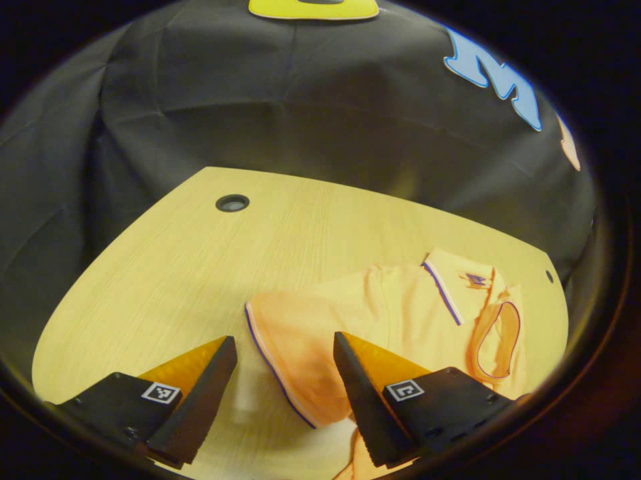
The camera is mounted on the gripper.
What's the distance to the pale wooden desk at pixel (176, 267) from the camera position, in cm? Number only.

19.1

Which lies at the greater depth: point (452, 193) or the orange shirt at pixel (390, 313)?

point (452, 193)

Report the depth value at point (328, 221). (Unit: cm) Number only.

31.3

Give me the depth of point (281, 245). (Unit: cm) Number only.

25.4

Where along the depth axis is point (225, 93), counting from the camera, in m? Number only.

0.297

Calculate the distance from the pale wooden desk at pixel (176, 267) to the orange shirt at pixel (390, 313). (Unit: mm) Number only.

232

